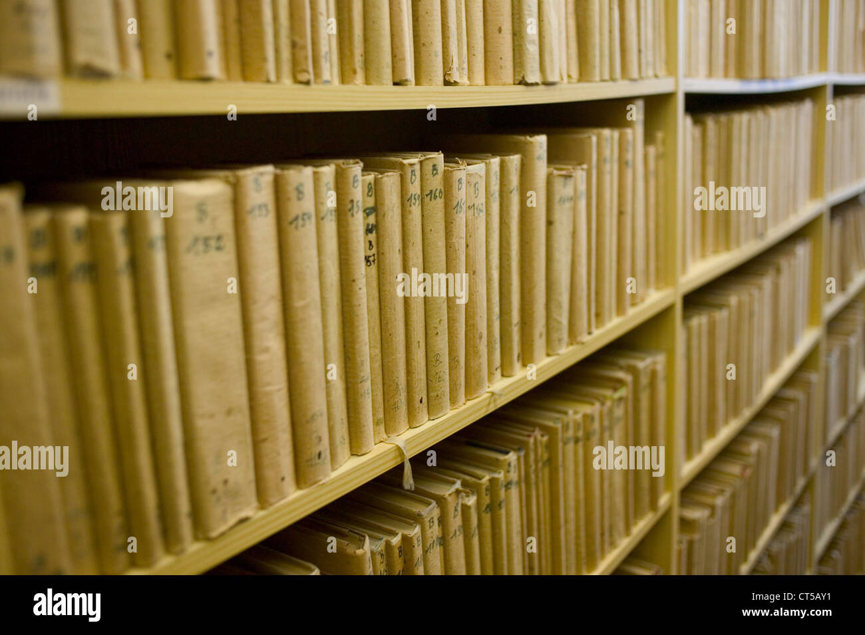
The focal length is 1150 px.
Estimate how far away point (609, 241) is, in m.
1.459
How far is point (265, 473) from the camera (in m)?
1.036
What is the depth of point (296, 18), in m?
1.022
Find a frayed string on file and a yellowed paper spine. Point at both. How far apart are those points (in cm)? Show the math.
Frayed string on file: pixel (405, 463), depth: about 115.5 cm
Yellowed paper spine: pixel (90, 386), depth: about 92.0 cm
Gap in the image plane: about 26.3 cm
Depth gap = 115.5 - 92.0 = 23.5 cm
Straight-line distance = sqrt(gap in the image plane^2 + depth gap^2) = sqrt(26.3^2 + 23.5^2) = 35.3 cm
